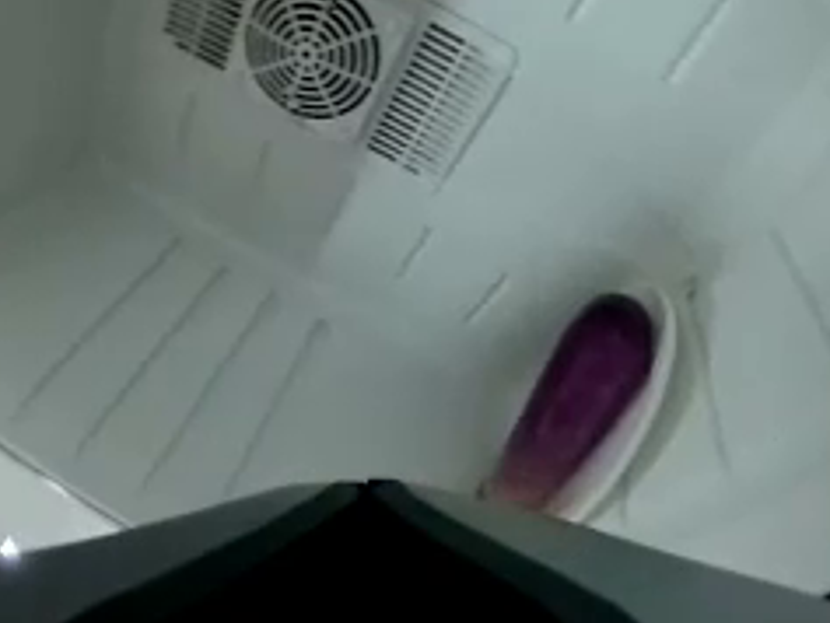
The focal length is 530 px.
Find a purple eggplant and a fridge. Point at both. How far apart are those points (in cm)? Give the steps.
Purple eggplant: pixel (583, 393), depth ≈ 25.5 cm
Fridge: pixel (22, 50), depth ≈ 25.3 cm
Gap in the image plane ≈ 35.4 cm
Depth gap = 25.5 − 25.3 = 0.2 cm
Straight-line distance = √(gap in the image plane² + depth gap²) = √(35.4² + 0.2²) = 35.4 cm
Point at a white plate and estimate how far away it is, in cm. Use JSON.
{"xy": [670, 330], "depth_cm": 25.3}
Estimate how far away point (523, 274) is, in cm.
34.2
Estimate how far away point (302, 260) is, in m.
0.389
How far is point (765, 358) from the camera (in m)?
0.203
